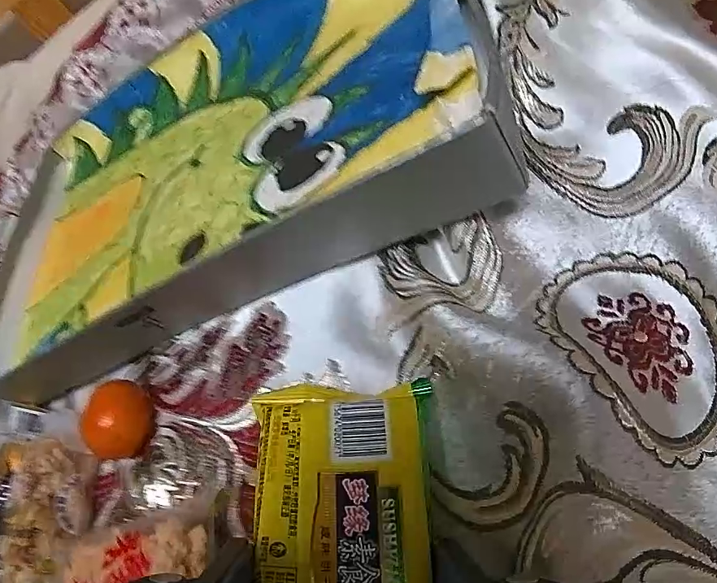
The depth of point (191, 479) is 8.7 inches.
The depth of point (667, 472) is 6.0 inches.
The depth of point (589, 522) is 5.5 inches.
